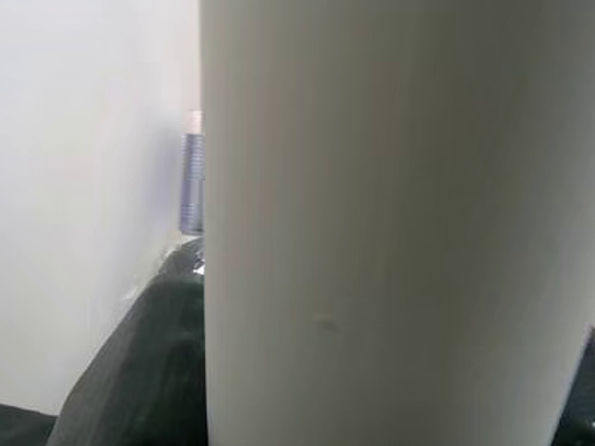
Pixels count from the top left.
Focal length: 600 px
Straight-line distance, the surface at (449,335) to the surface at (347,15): 3.1 centimeters.
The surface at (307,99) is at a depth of 5.2 centimeters.
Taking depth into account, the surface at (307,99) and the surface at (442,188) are 1.4 centimeters apart.
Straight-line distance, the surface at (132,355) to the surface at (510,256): 3.8 centimeters.
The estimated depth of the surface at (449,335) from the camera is 5.8 centimeters.
